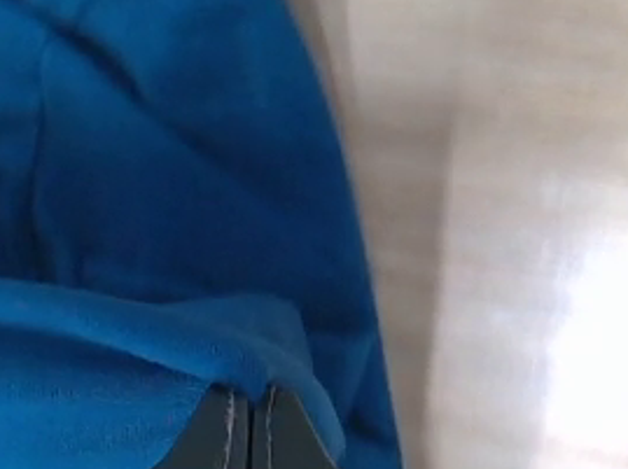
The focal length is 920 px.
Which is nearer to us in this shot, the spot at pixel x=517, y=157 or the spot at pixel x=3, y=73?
The spot at pixel x=517, y=157
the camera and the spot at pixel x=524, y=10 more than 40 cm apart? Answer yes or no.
No
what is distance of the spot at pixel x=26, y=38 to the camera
~25.1 cm
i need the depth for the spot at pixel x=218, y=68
~23.4 cm
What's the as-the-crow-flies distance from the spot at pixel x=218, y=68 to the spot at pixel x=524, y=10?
~7.5 cm
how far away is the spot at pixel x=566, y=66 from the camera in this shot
~21.0 cm
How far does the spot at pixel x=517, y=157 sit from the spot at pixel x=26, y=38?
~13.5 cm
